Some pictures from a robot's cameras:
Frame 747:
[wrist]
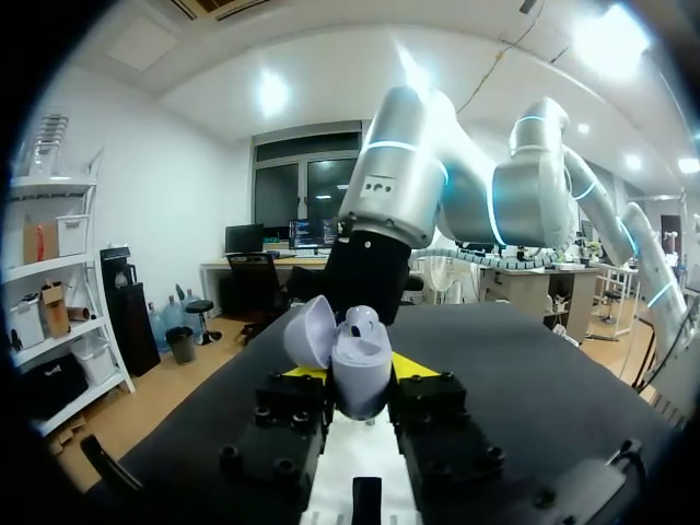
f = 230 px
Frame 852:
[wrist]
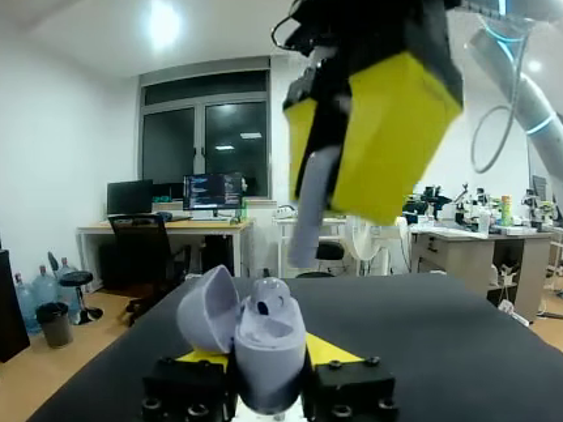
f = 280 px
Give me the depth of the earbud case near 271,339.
From the lens, the earbud case near 271,339 is about 0.3 ft away.
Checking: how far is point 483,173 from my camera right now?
The distance between the lens and point 483,173 is 8.2 ft.
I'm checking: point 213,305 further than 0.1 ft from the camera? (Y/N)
Y.
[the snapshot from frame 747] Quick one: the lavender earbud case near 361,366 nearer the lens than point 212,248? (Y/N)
Y.
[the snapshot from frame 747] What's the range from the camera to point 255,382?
The distance between the lens and point 255,382 is 1.0 ft.
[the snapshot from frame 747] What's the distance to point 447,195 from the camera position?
Along the camera's viewing axis, point 447,195 is 0.7 ft out.
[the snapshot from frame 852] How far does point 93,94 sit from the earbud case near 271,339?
Measured point to point, the earbud case near 271,339 and point 93,94 are 10.8 ft apart.
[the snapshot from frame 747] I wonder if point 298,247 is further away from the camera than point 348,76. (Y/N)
Y.
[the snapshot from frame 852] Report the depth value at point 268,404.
Seen from the camera, point 268,404 lies at a depth of 0.3 ft.
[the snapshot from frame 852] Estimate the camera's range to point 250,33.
Relative to the camera, point 250,33 sits at a depth of 7.3 ft.
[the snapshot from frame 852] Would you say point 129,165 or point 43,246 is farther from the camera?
Comparing how far point 129,165 and point 43,246 are from the camera, the farther is point 129,165.
